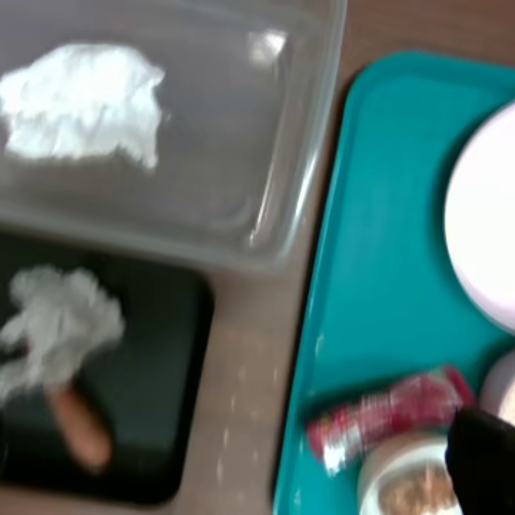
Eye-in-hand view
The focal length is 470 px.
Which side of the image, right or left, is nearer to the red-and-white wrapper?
right
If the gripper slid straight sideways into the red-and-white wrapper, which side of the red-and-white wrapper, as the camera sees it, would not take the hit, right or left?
right
